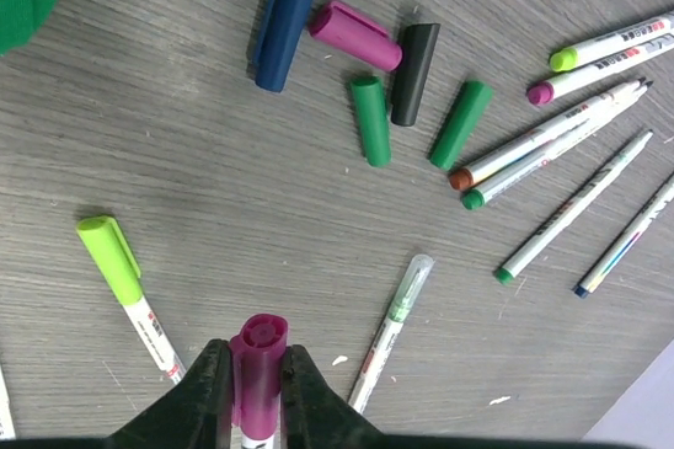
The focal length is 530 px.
### how much to nudge the hand left or right for the magenta cap at x=258, y=343
2 mm to the right

### Which way, and how far, should the hand shift sideways to be centered on the white pen at x=664, y=196?
300 mm to the right

### How much further along its pointing direction must the tool tip go to reach the level of the white pen at x=664, y=196?
about 218 mm

